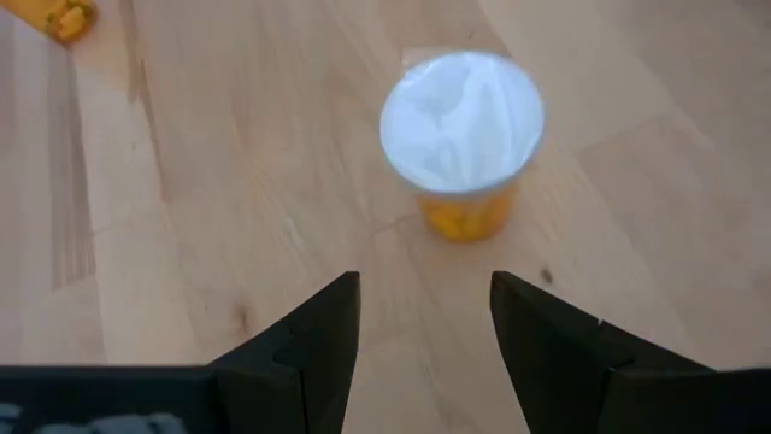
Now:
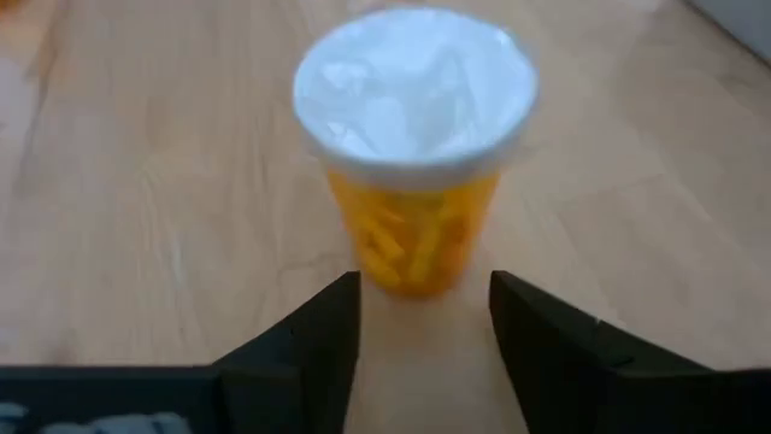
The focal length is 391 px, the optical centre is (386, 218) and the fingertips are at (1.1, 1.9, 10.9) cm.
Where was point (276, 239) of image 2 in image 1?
[362, 209]
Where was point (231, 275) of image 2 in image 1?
[336, 241]
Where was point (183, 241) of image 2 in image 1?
[294, 219]
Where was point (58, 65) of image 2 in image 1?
[151, 85]
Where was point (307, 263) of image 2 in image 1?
[389, 226]
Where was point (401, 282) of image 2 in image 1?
[461, 234]
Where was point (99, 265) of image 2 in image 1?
[242, 243]
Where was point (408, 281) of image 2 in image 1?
[465, 233]
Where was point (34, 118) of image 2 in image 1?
[152, 135]
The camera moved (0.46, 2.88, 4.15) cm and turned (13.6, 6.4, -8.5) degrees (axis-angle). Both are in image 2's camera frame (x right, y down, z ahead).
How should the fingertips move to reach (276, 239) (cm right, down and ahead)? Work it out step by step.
Same point in image 1: (362, 209)
Lens distortion: small
Without the rotation = (362, 209) rotated by (-13.6, -6.4, 8.5) degrees = (311, 296)
Shift in y = 296 − 239 = 57 px
Pixels from centre = 296 − 218 = 78 px
Depth = (focal length × move down − pixels from centre × move ahead) / shift = (391 × 2.88 − 78 × 4.15) / 57 = (1126.08 − 323.7) / 57 = 802.38 / 57 = 14.1 cm
Right of the camera = (x − centre x) × depth / focal length = (276 − 386) × 14.1 / 391 = -4.0 cm
Down from the camera = (y − centre y) × depth / focal length = (239 − 218) × 14.1 / 391 = 0.8 cm
Offset = (right, down, depth) − fingertips = (-4.0, 0.8, 14.1) − (1.1, 1.9, 10.9) = (-5.1, -1.1, 3.2) cm
Between the fingers? no
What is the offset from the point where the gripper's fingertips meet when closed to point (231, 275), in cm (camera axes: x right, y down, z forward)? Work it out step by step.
Same point in image 1: (336, 241)
Lens distortion: small
Without the rotation = (336, 241) rotated by (-13.6, -6.4, 8.5) degrees = (277, 327)
Shift in y = 327 − 275 = 52 px
Pixels from centre = 327 − 218 = 109 px
Depth = (focal length × move down − pixels from centre × move ahead) / shift = (391 × 2.88 − 109 × 4.15) / 52 = (1126.08 − 452.35) / 52 = 673.73 / 52 = 13.0 cm
Right of the camera = (x − centre x) × depth / focal length = (231 − 386) × 13.0 / 391 = -5.2 cm
Down from the camera = (y − centre y) × depth / focal length = (275 − 218) × 13.0 / 391 = 1.9 cm
Offset = (right, down, depth) − fingertips = (-5.2, 1.9, 13.0) − (1.1, 1.9, 10.9) = (-6.3, 0.0, 2.1) cm
Between the fingers? no
